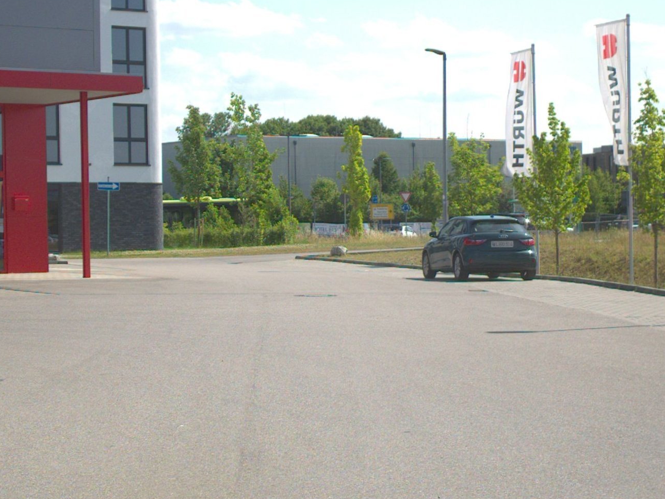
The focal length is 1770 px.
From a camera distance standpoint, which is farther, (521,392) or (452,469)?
(521,392)

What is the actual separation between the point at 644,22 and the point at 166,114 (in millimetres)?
30228

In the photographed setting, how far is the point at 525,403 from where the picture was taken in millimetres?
13591

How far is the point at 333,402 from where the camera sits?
45.2 ft

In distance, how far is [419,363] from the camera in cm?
1719

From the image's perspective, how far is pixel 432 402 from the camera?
13.8 metres

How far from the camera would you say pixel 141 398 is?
14079 mm

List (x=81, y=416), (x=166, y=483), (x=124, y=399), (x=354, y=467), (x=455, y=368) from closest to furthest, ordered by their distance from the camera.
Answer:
(x=166, y=483) → (x=354, y=467) → (x=81, y=416) → (x=124, y=399) → (x=455, y=368)

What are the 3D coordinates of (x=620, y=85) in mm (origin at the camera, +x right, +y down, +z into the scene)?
(7926, -4479, 48887)

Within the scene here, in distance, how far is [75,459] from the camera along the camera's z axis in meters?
10.6

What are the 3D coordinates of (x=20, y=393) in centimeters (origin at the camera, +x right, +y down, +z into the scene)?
(-257, 118, 1452)

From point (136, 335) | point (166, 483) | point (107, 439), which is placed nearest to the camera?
point (166, 483)

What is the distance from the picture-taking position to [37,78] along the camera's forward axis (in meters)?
36.8

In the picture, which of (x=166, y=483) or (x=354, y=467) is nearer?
(x=166, y=483)

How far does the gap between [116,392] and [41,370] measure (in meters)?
2.41

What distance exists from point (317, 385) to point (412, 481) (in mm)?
5317

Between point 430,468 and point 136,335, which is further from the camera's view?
point 136,335

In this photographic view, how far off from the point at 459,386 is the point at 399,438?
11.1 ft

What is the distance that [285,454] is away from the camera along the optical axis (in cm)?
1094

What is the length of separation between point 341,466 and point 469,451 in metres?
0.96

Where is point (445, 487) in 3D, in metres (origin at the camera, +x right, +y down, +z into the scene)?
(0.61, 1.29, 9.63)

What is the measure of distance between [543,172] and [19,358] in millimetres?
38275

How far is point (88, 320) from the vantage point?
24.1 metres
